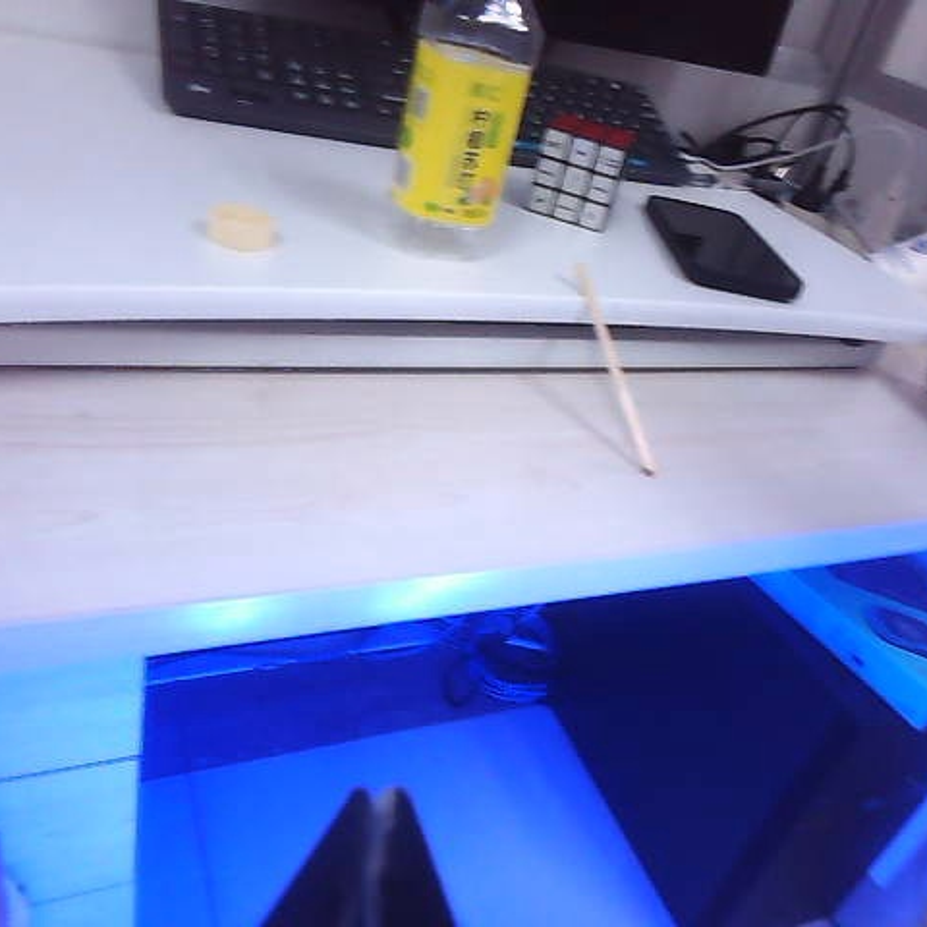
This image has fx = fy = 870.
depth reading for the bottle located at (477, 49): 45.2cm
alignment offset from the tool axis to the bottle located at (477, 49): 0.9cm right, 4.8cm up
